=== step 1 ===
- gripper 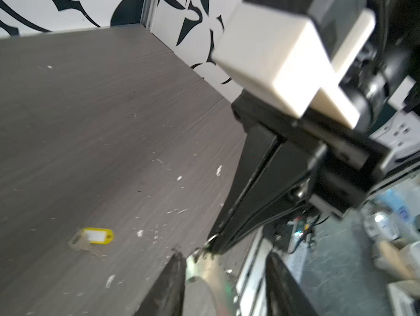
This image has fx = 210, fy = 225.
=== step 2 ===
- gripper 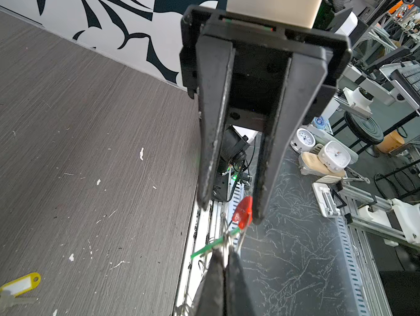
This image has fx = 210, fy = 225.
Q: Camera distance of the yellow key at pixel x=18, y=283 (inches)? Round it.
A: about 14 in
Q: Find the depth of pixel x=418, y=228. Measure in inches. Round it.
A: about 27 in
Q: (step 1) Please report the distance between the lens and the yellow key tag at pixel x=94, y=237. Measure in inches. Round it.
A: about 14 in
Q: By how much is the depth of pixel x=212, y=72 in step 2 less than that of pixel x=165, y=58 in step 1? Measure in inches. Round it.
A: 25 in
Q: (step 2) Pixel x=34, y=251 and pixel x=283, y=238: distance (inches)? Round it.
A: about 20 in
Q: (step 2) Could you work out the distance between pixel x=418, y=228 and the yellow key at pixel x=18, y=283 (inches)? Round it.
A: about 42 in
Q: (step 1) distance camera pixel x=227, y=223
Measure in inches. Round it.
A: about 5 in
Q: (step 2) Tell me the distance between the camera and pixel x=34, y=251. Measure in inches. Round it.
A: about 15 in
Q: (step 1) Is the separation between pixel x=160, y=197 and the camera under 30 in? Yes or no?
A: yes
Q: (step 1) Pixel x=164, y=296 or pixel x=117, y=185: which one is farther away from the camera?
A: pixel x=117, y=185
